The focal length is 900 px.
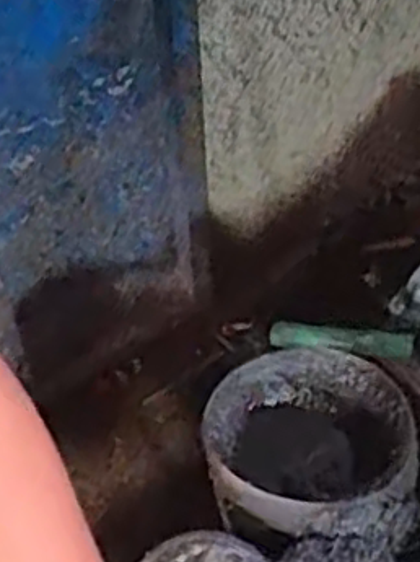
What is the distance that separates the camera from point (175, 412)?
128.2cm

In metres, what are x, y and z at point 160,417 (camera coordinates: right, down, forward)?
(-0.068, 0.188, 1.291)

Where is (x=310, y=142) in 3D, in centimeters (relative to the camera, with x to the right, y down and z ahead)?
(14.4, -19.9, 128.7)

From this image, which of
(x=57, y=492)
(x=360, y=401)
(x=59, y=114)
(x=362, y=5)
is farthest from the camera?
(x=362, y=5)

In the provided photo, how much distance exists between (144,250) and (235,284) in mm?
326

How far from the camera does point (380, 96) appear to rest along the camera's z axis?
130.7cm

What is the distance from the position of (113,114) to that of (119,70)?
0.055 meters

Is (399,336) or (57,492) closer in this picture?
(57,492)

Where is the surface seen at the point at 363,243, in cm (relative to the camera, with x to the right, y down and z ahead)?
(24.9, -6.0, 145.5)

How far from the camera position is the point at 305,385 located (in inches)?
22.58

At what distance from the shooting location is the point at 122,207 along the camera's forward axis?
1.128 meters

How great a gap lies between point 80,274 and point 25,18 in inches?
14.88

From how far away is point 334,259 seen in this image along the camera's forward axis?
1.466 m

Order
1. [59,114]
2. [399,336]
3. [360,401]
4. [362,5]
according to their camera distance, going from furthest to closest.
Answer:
[362,5] > [59,114] > [399,336] > [360,401]

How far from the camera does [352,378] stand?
561 millimetres

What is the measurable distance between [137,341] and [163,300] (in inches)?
2.82

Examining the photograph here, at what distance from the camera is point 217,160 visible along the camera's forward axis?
1.229 meters

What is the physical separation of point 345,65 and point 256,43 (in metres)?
0.184

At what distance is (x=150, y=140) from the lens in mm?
1072

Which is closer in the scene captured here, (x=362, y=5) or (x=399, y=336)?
(x=399, y=336)

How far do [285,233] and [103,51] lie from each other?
597 mm

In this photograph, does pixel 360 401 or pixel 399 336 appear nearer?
pixel 360 401

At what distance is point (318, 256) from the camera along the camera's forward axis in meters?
1.473
